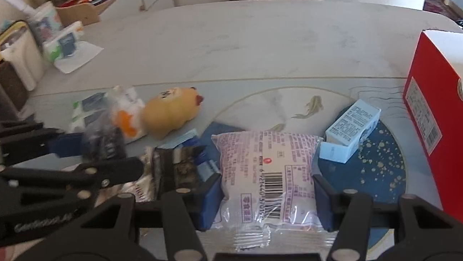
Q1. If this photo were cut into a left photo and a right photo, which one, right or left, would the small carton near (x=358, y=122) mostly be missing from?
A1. left

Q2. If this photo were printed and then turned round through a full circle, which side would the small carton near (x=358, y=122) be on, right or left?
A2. right

